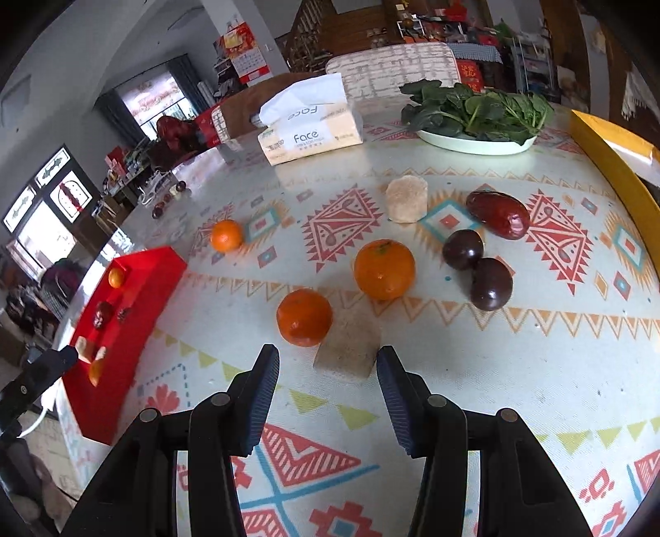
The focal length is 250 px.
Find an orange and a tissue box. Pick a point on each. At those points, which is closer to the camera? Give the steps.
Orange: at (383, 271), depth ≈ 13.4 cm
Tissue box: at (314, 129), depth ≈ 28.5 cm
Compare the depths: 13.4 < 28.5
Closer: orange
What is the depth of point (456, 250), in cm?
13.1
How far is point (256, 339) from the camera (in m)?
0.170
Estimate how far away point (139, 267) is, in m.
0.316
